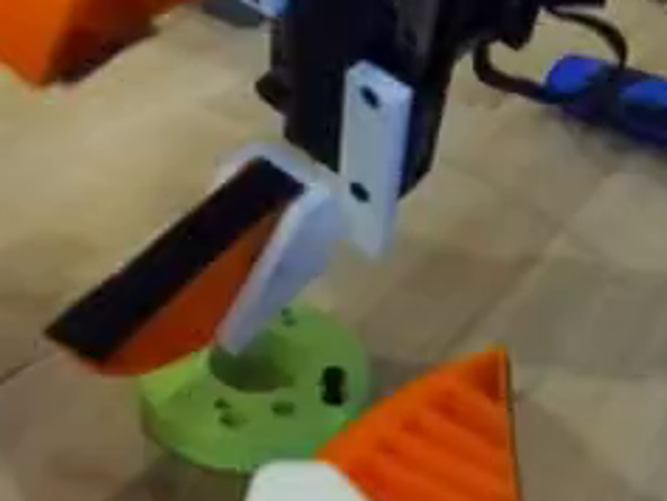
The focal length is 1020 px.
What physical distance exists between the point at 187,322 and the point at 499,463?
18.9 cm

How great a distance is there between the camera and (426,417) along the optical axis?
14.5cm

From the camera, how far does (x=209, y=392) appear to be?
38.8 cm

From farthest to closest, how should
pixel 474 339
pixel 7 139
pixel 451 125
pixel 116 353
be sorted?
pixel 451 125, pixel 7 139, pixel 474 339, pixel 116 353

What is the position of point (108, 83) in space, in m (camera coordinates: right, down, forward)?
(-0.126, -0.095, 0.639)

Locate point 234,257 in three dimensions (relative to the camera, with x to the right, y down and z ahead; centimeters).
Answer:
(-2.8, 0.3, 31.4)

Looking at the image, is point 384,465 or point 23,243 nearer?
point 384,465

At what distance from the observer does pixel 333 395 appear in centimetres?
39.1

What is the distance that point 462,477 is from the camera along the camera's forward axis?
132 millimetres

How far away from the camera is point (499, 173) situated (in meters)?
0.592

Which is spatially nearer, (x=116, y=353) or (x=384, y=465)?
(x=384, y=465)

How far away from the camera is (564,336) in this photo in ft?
1.523

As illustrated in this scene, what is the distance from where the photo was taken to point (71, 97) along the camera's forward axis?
0.622 metres

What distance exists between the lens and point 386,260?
50.6cm

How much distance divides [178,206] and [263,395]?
169 mm

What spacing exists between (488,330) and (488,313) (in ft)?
0.042

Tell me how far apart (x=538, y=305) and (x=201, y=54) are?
1.014 feet

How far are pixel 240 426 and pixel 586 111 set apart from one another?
37.3 centimetres

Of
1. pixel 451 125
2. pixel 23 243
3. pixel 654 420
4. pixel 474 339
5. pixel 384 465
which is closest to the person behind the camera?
pixel 384 465

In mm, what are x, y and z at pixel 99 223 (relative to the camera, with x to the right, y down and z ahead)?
(-107, -11, 515)

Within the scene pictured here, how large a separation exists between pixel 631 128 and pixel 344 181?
0.370 metres

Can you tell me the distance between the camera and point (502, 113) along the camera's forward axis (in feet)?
2.170

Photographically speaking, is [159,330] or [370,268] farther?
[370,268]
